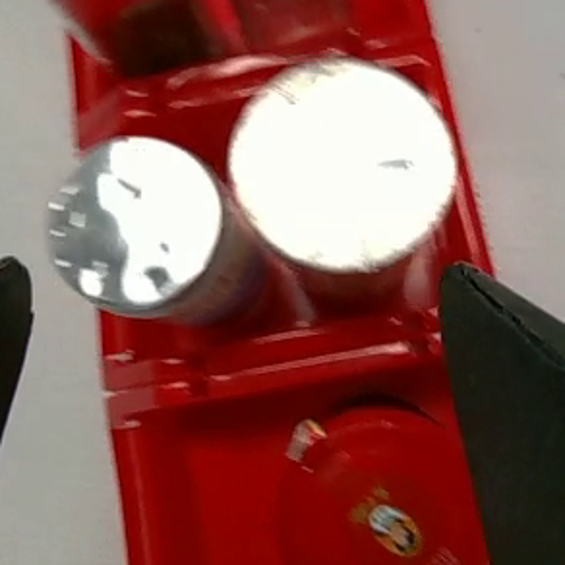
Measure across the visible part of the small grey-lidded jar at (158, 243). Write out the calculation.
True size ≈ 5.4 cm
Opposite edges: (108, 311), (212, 173)
Apparent size = √((212 − 108)² + (311 − 173)²) = 173 px
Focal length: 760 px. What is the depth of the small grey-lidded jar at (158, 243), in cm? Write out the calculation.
Depth = focal length × true size ÷ apparent size = 760 × 5.4 ÷ 173 = 23.7 cm
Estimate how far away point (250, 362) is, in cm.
30.1
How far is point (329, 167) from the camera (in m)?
0.23
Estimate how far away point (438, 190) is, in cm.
22.9
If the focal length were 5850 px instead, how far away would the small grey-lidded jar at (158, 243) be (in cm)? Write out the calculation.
Depth = focal length × true size ÷ apparent size = 5850 × 5.4 ÷ 173 = 182.6 cm
